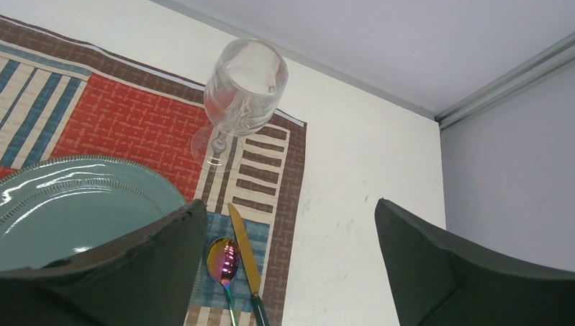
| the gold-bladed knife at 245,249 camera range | 38 centimeters |
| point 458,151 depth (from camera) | 60 centimeters |
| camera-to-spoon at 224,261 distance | 35 centimeters |
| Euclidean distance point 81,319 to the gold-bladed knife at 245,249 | 33 centimeters |
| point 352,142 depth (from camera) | 51 centimeters |
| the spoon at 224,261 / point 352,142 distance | 28 centimeters |
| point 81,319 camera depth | 6 centimeters |
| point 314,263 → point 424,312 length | 33 centimeters |
